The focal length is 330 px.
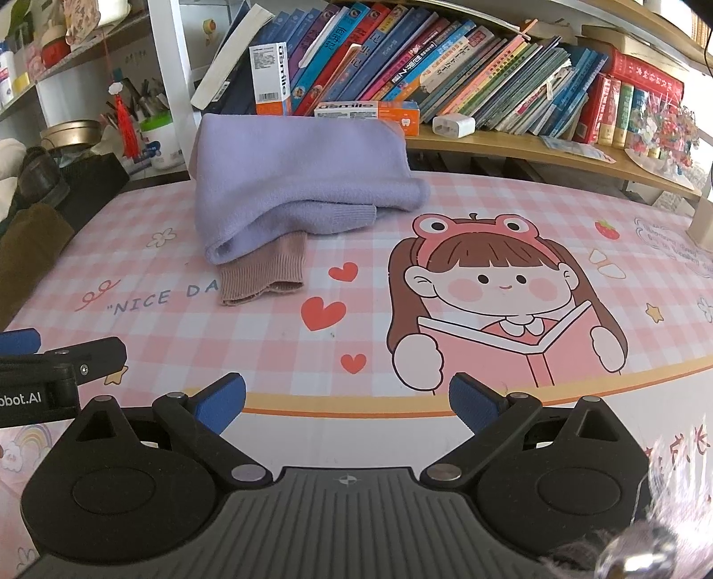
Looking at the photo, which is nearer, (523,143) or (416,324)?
(416,324)

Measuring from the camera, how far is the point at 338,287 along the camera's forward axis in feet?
0.885

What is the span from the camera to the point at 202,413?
0.089 meters

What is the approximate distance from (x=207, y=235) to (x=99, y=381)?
0.155 meters

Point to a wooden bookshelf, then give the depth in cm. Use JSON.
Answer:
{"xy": [512, 145], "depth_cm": 40.7}

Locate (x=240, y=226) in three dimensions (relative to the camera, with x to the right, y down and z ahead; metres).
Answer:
(-0.085, -0.058, 0.262)

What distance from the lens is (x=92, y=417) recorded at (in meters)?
0.065

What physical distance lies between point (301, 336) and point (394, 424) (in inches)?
3.61

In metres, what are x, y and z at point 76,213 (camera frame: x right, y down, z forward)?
(-0.426, -0.132, 0.390)

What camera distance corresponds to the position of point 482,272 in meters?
0.272

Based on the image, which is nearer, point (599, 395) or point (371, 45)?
point (599, 395)

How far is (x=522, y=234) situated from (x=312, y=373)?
256 millimetres

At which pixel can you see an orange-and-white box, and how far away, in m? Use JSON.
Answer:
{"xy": [272, 80], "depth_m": 0.376}

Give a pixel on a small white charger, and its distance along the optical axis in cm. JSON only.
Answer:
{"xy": [454, 124], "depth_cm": 39.4}

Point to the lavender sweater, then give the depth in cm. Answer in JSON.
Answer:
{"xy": [303, 177], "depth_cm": 29.7}

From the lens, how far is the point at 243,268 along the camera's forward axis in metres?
0.285

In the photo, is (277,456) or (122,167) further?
(122,167)

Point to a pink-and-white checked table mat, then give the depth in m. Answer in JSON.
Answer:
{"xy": [445, 200], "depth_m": 0.360}

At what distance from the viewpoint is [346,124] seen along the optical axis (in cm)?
37.9

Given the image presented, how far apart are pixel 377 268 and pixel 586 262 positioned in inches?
8.67

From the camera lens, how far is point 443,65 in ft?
1.273

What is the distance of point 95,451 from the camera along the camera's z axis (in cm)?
5.1
